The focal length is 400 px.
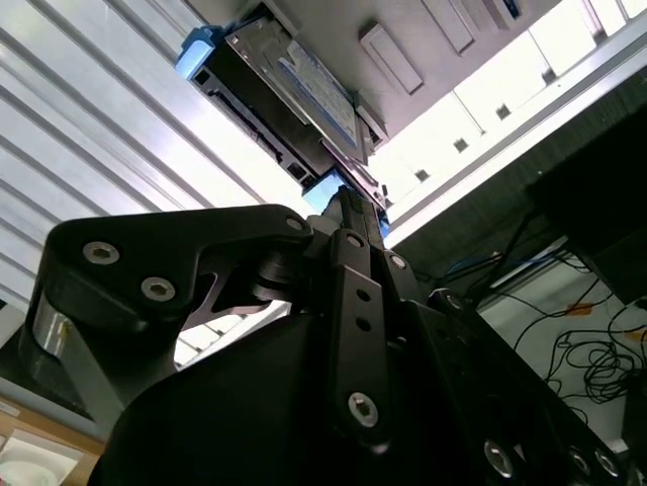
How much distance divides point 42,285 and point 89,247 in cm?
1.1

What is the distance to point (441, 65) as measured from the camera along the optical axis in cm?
28.8

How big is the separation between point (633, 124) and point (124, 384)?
138.1cm

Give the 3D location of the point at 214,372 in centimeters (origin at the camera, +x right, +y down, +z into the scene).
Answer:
(-1.9, 2.3, 6.9)

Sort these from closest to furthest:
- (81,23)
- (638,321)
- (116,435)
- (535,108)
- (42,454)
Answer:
1. (116,435)
2. (81,23)
3. (535,108)
4. (42,454)
5. (638,321)

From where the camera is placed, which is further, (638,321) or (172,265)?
(638,321)

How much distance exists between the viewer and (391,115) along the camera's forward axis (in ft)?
1.02

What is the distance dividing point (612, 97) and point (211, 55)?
128.5 centimetres

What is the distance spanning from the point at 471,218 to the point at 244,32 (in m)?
1.23

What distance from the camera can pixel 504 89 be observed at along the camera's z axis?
30.7 centimetres

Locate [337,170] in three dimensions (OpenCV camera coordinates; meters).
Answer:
(0.007, -0.031, 0.178)

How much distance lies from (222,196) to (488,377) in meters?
0.31

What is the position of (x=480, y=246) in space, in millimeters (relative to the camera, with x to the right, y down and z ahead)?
(533, 23, 1345)

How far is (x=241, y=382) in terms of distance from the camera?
6.9 cm

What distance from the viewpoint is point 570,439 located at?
3.04 inches

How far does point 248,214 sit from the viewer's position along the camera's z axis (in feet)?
0.36

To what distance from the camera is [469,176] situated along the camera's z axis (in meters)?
0.34

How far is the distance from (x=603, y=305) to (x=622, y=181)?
488 mm

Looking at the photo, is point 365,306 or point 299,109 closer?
point 365,306

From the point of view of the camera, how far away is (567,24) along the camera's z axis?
0.28 meters

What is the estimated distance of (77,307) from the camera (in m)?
0.07

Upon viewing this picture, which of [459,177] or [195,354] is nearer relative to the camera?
[459,177]

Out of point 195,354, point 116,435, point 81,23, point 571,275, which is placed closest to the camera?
point 116,435
